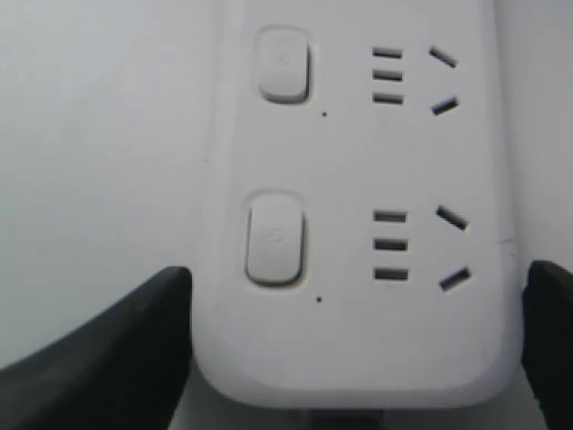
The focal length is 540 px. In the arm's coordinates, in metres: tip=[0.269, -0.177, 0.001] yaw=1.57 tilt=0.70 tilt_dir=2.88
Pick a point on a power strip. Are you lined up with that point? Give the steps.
Power strip: pixel (356, 274)
Where the gripper would land if lowered straight down: (360, 325)
Offset right in the image ≈ -0.002 m
Offset up in the image ≈ 0.010 m
Image right, in the arm's axes = (cos(yaw), sin(yaw)) = (cos(1.57), sin(1.57)) = (0.001, 1.000)
Image up, in the arm's axes = (-sin(yaw), cos(yaw)) = (-1.000, 0.001)
Move = offset right × image right + offset up × image up = -0.002 × (0.001, 1.000) + 0.010 × (-1.000, 0.001) = (-0.010, -0.002) m
Goal = tip + move = (0.269, -0.177) + (-0.010, -0.002) = (0.259, -0.179) m
Length of the move = √((-0.010)² + (-0.002)²) = 0.010 m
Lined up (within 0.02 m)? 0.010 < 0.02, so yes
